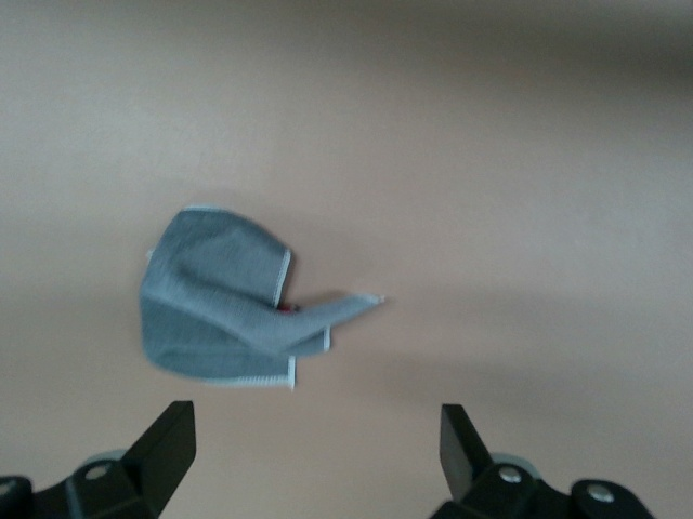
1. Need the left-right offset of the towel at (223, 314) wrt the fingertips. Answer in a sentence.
The lateral offset of the towel from the gripper fingertips is 9.4 cm to the left.
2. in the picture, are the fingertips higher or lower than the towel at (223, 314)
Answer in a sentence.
The fingertips are lower in the picture.
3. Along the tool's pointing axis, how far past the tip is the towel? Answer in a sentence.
The approach-axis offset between the TCP and the towel is 19.2 cm.
